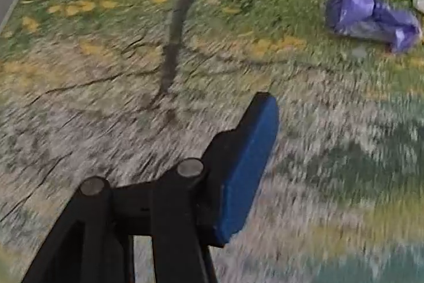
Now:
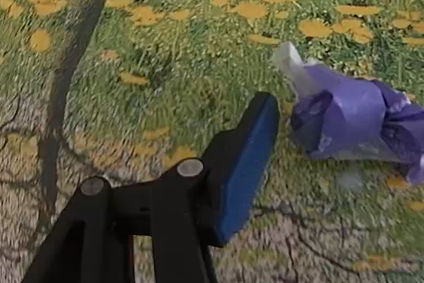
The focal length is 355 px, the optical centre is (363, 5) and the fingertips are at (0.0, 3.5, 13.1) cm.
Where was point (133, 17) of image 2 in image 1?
out of view
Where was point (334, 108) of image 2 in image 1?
out of view
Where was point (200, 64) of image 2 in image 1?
[271, 1]
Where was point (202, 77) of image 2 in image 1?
[273, 6]
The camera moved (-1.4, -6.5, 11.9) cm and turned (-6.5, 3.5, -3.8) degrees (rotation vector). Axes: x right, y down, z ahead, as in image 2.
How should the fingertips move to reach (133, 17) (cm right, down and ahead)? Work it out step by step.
In image 1: out of view, so can't triangulate
Depth: about 15.1 cm
Right of the camera: about -11.6 cm
Down from the camera: about 0.6 cm
From the fingertips = (right, down, depth) - fingertips = (-11.6, 0.6, 15.1) - (0.0, 3.5, 13.1) = (-11.6, -2.9, 2.0) cm
Between the fingers? no
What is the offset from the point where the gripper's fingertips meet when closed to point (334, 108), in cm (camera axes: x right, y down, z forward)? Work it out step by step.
In image 1: out of view, so can't triangulate
Depth: about 10.8 cm
Right of the camera = (x - centre x) * depth / focal length = (334 - 363) * 10.8 / 355 = -0.9 cm
Down from the camera = (y - centre y) * depth / focal length = (108 - 5) * 10.8 / 355 = 3.1 cm
From the fingertips = (right, down, depth) - fingertips = (-0.9, 3.1, 10.8) - (0.0, 3.5, 13.1) = (-0.9, -0.4, -2.3) cm
Between the fingers? yes
